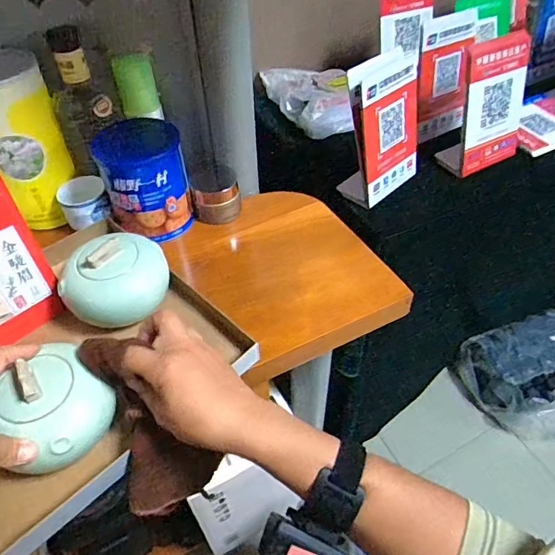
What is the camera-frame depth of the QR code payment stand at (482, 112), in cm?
65.8
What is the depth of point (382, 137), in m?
0.57
